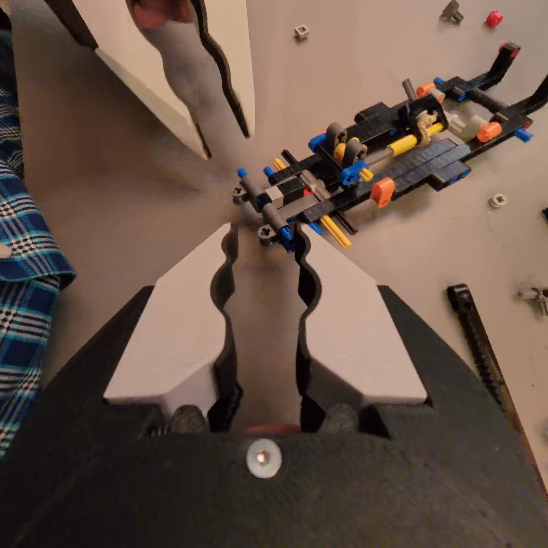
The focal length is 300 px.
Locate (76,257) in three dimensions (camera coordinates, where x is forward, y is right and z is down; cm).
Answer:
(17.0, -11.5, -1.0)

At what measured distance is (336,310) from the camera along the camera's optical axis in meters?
0.086

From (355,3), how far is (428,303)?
229 mm

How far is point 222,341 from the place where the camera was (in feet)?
0.248

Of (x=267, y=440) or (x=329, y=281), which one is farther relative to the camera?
(x=329, y=281)

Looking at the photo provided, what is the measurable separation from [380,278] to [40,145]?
0.230 metres

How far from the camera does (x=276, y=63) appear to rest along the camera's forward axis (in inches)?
7.91

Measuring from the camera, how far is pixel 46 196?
6.98 inches

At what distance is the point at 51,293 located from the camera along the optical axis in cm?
13.5

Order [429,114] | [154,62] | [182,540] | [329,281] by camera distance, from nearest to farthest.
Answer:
[182,540]
[329,281]
[154,62]
[429,114]

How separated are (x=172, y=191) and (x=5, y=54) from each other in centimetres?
21.1

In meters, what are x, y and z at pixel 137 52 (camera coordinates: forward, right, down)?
(0.121, -0.059, -0.097)

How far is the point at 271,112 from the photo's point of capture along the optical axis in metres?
0.192

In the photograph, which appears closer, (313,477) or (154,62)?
(313,477)

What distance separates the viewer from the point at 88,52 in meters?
0.201

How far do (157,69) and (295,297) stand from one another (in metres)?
0.130

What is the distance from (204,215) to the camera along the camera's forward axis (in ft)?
0.580

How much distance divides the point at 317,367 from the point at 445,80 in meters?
0.229

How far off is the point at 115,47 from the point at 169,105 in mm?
29

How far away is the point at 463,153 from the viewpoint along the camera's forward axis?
162 mm

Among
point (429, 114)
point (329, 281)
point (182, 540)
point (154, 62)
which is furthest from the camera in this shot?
point (429, 114)

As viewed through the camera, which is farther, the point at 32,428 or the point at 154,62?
the point at 154,62

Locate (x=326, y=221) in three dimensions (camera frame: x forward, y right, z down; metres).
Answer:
(0.153, 0.027, -0.028)
